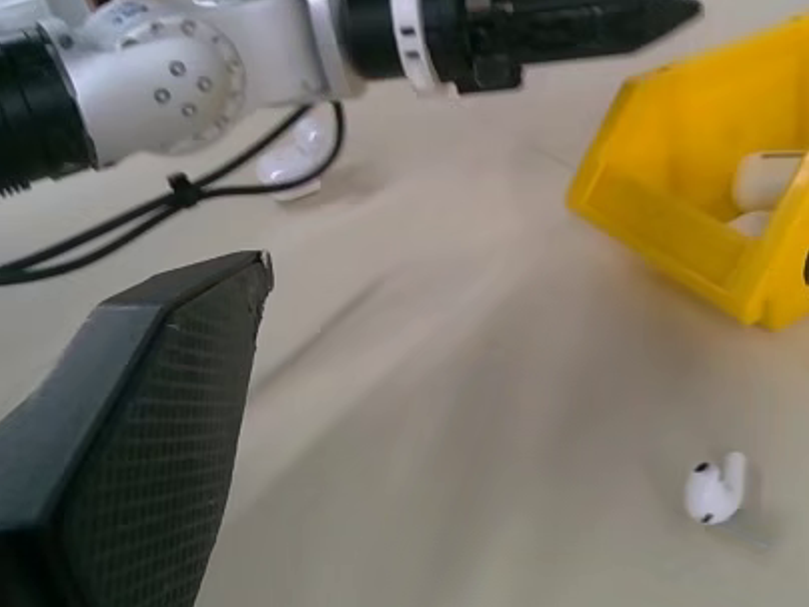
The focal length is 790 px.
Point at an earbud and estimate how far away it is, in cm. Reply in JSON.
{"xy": [715, 487], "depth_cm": 23.8}
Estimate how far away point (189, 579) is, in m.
0.075
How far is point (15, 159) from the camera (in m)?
0.273
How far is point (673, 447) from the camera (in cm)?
26.7
